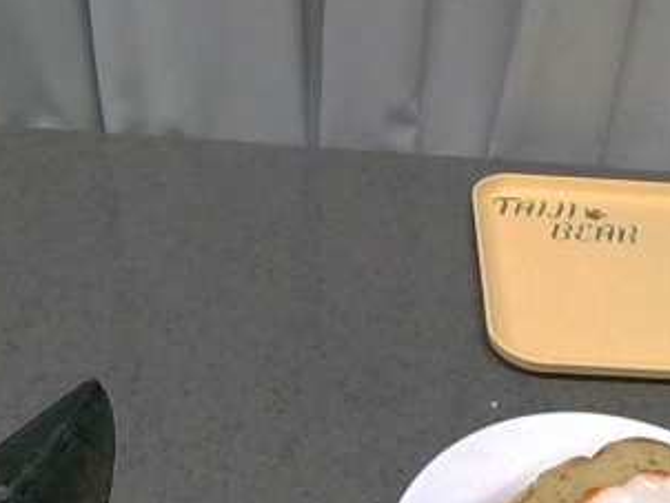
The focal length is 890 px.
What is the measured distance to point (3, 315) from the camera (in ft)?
1.845

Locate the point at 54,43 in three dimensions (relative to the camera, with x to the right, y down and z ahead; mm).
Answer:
(-230, -172, 746)

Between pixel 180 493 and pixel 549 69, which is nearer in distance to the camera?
pixel 180 493

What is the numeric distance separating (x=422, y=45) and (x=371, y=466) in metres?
0.374

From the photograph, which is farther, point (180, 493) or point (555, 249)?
point (555, 249)

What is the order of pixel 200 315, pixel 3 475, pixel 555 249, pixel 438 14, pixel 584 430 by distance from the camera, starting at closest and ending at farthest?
pixel 3 475
pixel 584 430
pixel 200 315
pixel 555 249
pixel 438 14

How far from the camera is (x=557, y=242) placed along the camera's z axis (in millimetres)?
641

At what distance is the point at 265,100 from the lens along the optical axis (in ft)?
2.445

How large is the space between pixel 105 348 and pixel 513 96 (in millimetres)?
378

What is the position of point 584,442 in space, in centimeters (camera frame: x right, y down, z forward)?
(12.4, 9.5, 43.3)

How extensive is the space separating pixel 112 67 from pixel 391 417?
1.354ft

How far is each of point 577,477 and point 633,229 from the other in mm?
338

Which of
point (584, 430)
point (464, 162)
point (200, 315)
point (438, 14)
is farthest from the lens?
point (464, 162)

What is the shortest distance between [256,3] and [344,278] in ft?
0.795

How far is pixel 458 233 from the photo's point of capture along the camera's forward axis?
65.3 cm

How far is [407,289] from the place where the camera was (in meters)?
0.592

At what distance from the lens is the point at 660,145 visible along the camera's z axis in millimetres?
735

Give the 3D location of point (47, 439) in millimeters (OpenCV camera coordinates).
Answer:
(-27, 18, 87)

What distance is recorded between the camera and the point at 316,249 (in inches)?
24.82

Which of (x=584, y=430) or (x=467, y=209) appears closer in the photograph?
(x=584, y=430)

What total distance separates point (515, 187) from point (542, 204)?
0.099 feet

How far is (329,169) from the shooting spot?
0.730 m

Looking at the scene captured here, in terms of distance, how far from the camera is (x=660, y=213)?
2.235ft
